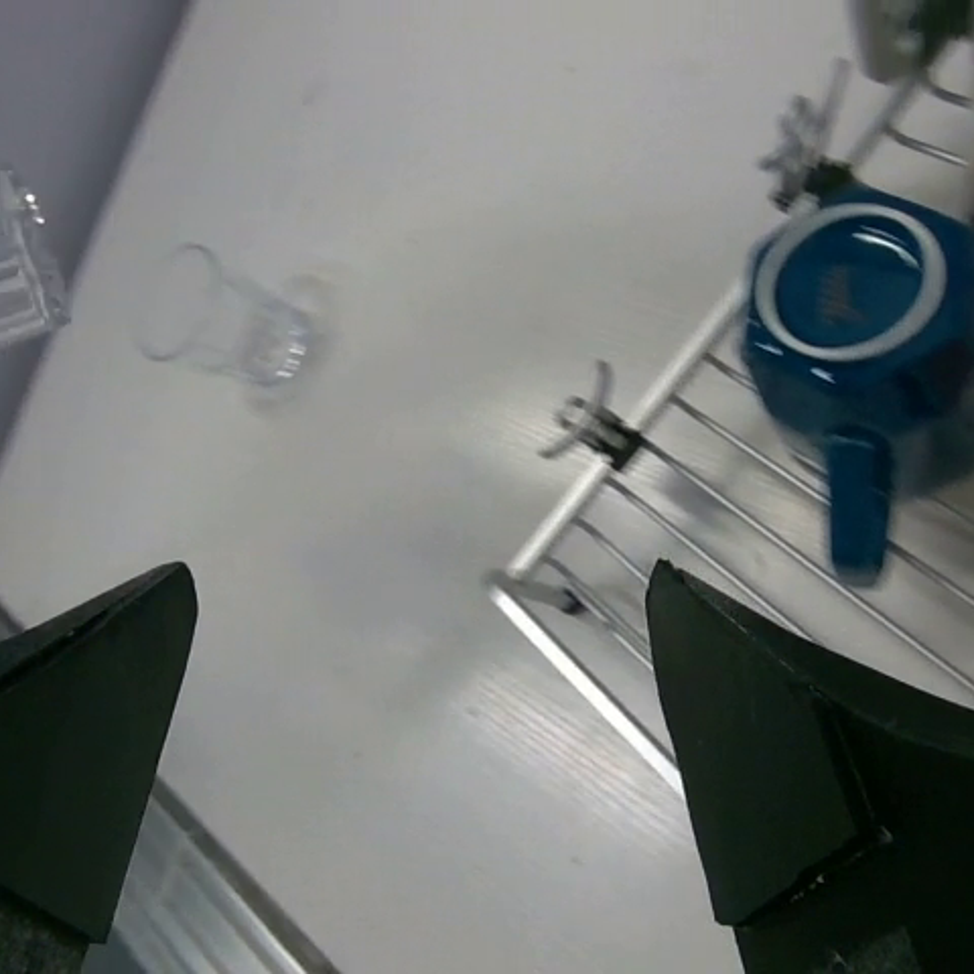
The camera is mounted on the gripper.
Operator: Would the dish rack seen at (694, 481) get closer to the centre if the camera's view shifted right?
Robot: Yes.
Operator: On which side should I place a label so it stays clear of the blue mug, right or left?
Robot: Left.
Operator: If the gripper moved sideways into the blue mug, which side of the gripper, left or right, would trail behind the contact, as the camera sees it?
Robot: Left.
